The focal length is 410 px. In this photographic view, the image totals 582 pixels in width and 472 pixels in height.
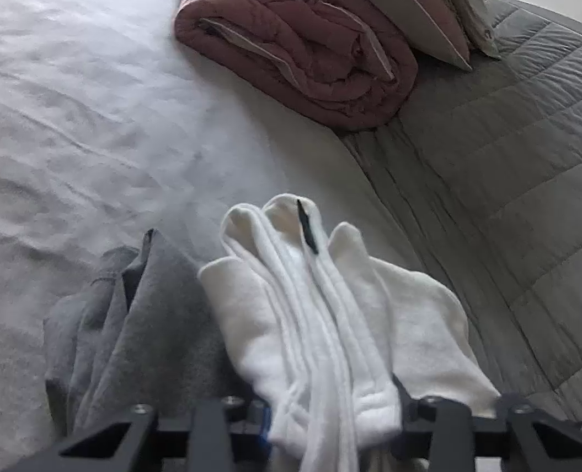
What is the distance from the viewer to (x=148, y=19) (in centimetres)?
64.4

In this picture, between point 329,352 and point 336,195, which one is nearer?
point 329,352

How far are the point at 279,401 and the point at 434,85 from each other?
35.13 inches

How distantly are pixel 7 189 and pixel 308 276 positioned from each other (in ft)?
0.664

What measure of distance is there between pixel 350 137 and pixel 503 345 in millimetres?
572

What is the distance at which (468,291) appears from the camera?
0.541 meters

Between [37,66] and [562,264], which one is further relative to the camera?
[562,264]

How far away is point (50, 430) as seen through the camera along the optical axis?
14.3 cm

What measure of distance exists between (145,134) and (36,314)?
0.230 meters

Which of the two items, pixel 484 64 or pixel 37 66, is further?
pixel 484 64

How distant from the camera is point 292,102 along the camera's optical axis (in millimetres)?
807

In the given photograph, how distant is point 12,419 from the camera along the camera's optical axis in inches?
5.26

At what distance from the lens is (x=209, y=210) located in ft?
1.160

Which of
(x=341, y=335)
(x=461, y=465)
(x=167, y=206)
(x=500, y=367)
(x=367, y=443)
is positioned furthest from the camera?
(x=500, y=367)

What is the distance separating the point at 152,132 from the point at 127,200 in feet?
0.381

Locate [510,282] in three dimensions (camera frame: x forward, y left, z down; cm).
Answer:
(53.2, -31.4, 6.1)

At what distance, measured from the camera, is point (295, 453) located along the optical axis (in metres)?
0.103

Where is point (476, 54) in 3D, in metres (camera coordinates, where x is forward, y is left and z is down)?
(0.859, -0.433, -0.454)

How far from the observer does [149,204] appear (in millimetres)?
302

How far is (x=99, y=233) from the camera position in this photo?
9.78 inches

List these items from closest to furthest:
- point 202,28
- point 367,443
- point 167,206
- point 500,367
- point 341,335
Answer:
point 367,443 → point 341,335 → point 167,206 → point 500,367 → point 202,28

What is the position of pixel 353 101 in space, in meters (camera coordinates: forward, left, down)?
(0.860, -0.131, -0.295)
